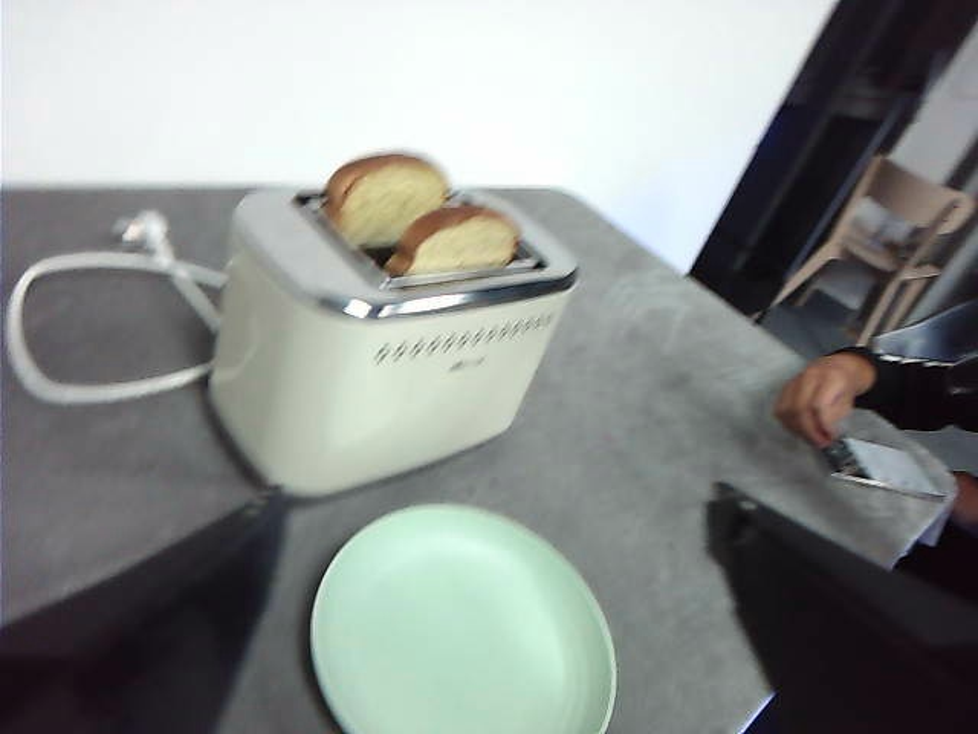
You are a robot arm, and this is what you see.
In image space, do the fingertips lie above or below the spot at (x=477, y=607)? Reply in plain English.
In the camera image, the fingertips are above the spot at (x=477, y=607).
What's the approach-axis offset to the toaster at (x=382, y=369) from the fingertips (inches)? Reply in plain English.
Depth-wise, along the approach, the toaster at (x=382, y=369) lies in front of the fingers by 12 inches.
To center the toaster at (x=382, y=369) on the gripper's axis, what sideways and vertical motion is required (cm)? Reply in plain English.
The sideways and vertical offset from the gripper's axis to the toaster at (x=382, y=369) is 8 centimeters left and 9 centimeters down.
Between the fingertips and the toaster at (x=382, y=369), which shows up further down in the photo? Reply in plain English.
The fingertips are further down in the photo.
